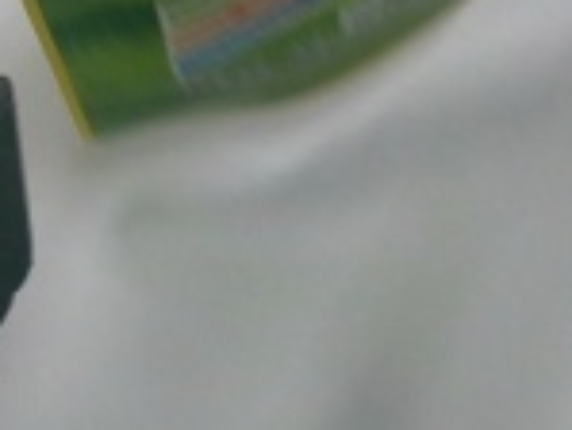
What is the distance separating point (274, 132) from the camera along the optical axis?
21.1cm

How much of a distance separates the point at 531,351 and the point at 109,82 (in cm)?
10.6

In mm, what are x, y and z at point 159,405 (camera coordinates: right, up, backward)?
(-25, -37, -165)

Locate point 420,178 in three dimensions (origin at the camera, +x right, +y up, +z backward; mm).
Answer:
(33, 9, -208)

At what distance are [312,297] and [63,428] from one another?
0.191 feet

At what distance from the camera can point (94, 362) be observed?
16.8cm

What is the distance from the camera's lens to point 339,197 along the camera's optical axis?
0.20 meters

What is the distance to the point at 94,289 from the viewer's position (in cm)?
17.7

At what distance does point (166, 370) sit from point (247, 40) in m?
0.07

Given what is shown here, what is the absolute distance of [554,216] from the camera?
0.20 m

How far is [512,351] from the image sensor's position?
0.18 meters

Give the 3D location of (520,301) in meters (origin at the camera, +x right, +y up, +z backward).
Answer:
(0.053, -0.019, -0.189)

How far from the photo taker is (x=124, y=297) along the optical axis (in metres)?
0.18

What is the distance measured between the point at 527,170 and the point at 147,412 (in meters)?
0.11

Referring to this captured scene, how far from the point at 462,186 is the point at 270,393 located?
7.4cm

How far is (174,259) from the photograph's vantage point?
18.5cm

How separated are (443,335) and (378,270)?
20mm

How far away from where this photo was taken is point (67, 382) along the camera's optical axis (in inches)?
6.50
